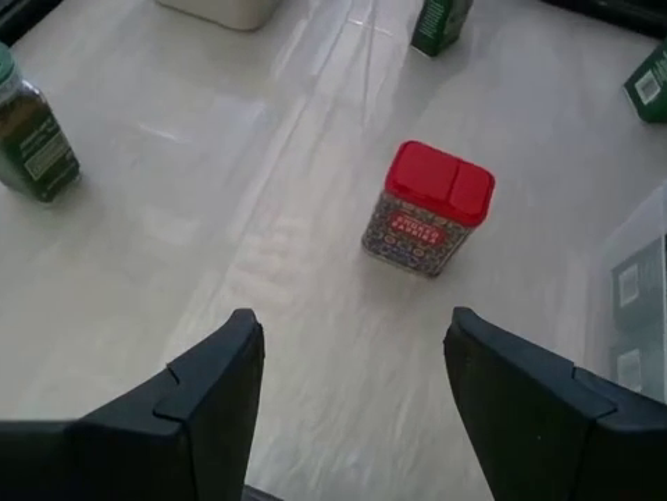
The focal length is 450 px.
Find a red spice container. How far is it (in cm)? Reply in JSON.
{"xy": [432, 208], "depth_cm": 28.2}
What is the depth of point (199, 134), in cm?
38.2
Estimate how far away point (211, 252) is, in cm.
32.9
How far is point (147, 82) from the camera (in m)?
0.40
